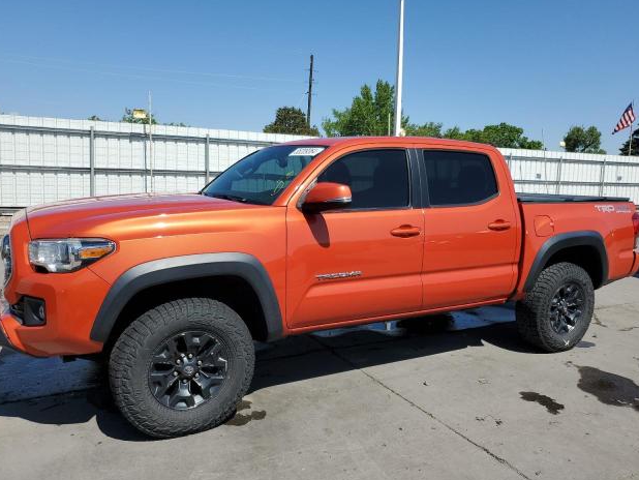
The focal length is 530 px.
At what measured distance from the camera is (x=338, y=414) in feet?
11.2

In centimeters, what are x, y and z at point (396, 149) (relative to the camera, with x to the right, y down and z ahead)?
(57, -67, 390)

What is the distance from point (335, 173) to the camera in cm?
359

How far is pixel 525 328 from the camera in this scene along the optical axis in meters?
4.68

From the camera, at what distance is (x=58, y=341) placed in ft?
9.00

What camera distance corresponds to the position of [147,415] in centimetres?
294

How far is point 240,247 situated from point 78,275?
0.88 metres

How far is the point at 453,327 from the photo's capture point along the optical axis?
5.57 m

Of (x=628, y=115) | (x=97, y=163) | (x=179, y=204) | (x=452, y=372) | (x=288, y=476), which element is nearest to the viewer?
(x=288, y=476)

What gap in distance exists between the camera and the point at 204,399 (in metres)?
3.14

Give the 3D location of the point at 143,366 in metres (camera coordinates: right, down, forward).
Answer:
(-0.97, 0.70, 2.91)

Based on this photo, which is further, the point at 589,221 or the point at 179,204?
the point at 589,221

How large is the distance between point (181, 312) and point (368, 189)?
153cm

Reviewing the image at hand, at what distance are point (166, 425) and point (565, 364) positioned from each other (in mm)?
3302

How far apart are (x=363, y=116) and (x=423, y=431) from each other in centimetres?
4424

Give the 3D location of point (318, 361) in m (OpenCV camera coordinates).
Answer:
(0.00, 1.02, 4.43)

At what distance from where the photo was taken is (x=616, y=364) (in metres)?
4.52

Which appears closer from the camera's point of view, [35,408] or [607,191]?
[35,408]

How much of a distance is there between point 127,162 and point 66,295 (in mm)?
13883

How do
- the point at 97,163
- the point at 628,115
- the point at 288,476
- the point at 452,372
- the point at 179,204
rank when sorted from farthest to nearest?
the point at 628,115 > the point at 97,163 > the point at 452,372 > the point at 179,204 > the point at 288,476

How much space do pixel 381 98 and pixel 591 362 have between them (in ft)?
142

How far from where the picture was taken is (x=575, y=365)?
4458mm
